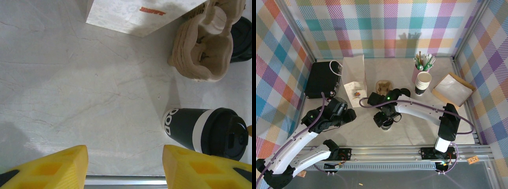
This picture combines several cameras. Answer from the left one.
Are the gripper fingertips closer than 40 centimeters to the pulp cup carrier near <205, 47>? (yes/no)
Answer: Yes
Along the approach axis, how far is the coffee cup near <189, 127> ahead of the jaws? Round it.
Answer: 13 centimeters
Tell me the sideways distance I'd have to cover to line up with the coffee cup near <189, 127>. Round it.
Answer: Right: 10 centimeters
